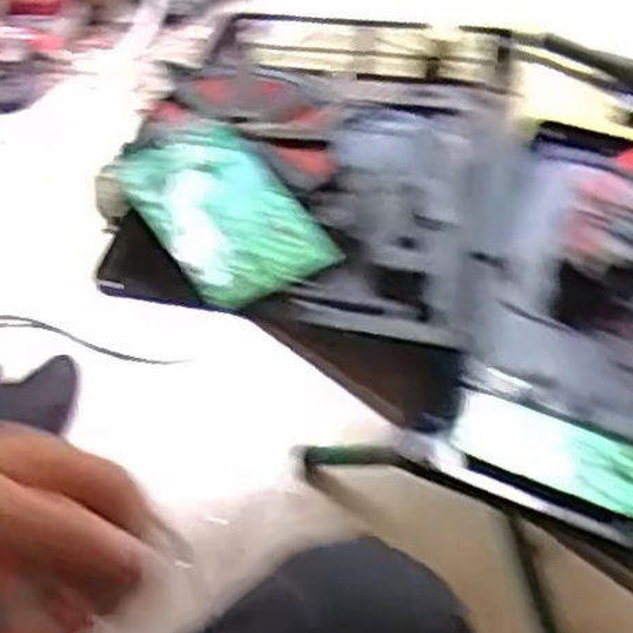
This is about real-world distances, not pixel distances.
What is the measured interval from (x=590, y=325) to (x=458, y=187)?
0.140 metres

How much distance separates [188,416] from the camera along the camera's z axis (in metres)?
1.181

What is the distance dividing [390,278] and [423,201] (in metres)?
0.084

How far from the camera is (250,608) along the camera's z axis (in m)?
0.518

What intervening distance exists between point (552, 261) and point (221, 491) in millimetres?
611

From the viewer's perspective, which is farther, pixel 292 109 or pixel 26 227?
pixel 26 227

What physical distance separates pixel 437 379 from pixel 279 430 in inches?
20.07

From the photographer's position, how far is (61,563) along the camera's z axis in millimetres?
355

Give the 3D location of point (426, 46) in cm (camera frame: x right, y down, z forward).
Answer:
(9.7, -24.2, 84.7)

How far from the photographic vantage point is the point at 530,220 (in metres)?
0.717

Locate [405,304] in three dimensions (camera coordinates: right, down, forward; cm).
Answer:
(5.8, -0.9, 65.9)

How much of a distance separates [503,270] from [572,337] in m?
0.061

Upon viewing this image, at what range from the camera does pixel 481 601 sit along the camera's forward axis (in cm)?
102.9

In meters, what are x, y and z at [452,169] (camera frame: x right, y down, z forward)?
(0.104, -0.116, 0.754)

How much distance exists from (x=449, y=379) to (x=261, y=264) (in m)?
0.145

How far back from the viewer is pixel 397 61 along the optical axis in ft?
2.821

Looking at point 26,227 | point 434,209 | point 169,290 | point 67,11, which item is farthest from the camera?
point 67,11

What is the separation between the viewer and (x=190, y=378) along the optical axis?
1161 mm

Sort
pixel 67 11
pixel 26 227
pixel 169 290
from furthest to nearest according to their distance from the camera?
pixel 67 11 > pixel 26 227 > pixel 169 290

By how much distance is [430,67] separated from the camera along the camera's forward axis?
85.2 cm

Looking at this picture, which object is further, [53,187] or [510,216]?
[53,187]

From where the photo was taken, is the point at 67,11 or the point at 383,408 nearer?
the point at 383,408

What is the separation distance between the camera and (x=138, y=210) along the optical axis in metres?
0.643
